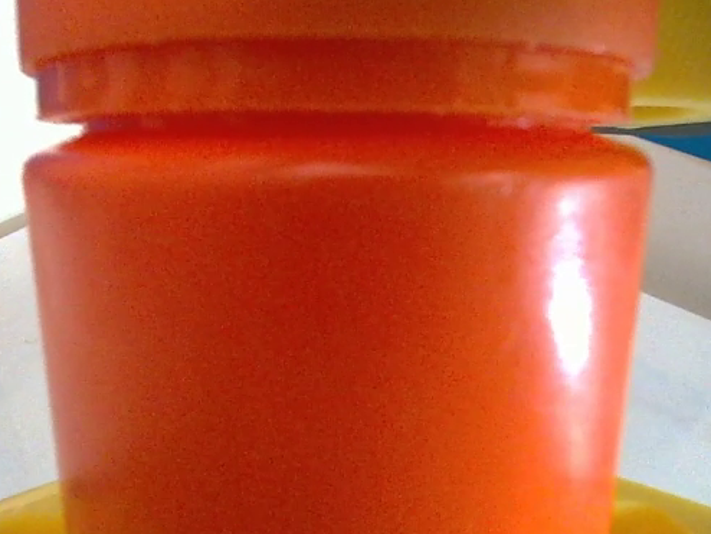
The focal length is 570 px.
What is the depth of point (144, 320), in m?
0.05
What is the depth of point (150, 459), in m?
0.05
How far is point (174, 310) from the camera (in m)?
0.05
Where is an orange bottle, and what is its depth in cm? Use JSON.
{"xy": [338, 231], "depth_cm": 4.4}
